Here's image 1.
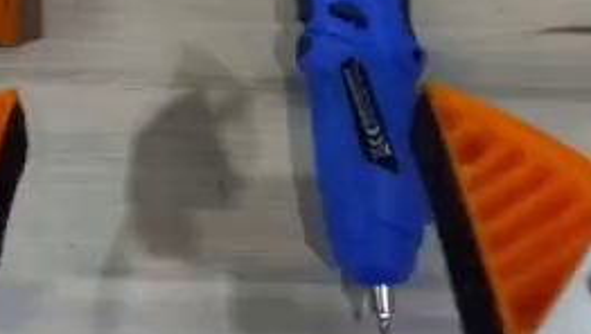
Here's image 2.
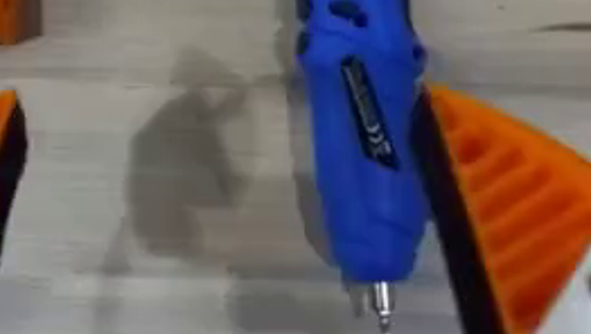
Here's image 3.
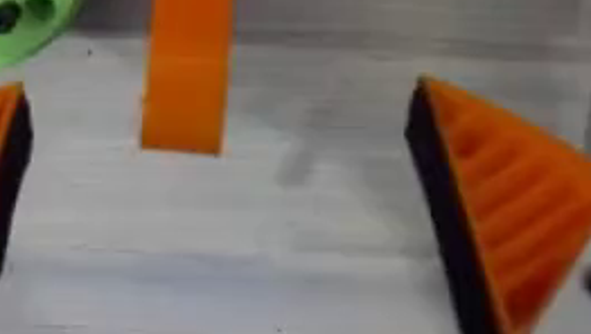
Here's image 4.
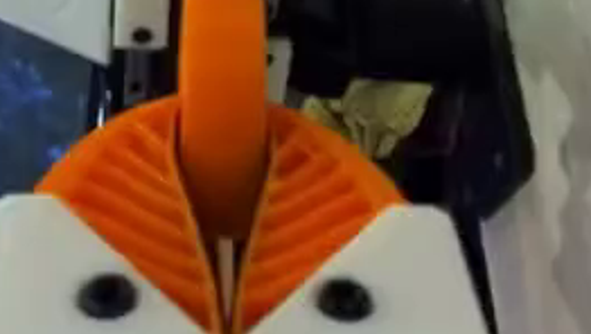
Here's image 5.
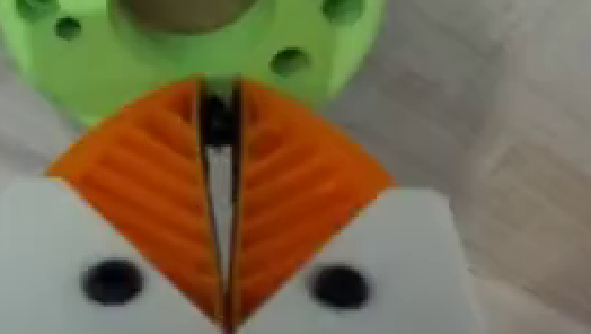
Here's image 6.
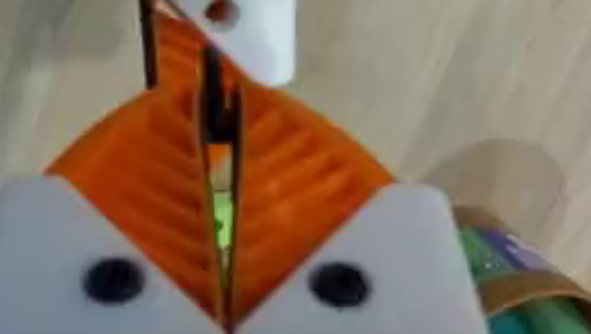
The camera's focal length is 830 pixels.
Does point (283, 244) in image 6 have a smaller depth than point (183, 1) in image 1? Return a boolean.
true
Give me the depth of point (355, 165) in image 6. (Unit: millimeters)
roughly 176 mm
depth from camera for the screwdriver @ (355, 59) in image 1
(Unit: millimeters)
roughly 348 mm
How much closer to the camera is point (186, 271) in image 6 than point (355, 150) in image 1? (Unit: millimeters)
195 mm
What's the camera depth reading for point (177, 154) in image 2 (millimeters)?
roughly 386 mm
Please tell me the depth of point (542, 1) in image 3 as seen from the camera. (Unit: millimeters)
roughly 276 mm
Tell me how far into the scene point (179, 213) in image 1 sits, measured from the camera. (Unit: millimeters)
roughly 388 mm
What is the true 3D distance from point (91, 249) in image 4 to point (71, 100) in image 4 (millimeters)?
roughly 2485 mm
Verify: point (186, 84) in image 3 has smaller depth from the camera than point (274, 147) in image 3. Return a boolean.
true
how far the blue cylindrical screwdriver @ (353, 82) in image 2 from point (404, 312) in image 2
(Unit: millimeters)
roughly 116 mm
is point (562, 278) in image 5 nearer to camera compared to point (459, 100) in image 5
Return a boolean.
false
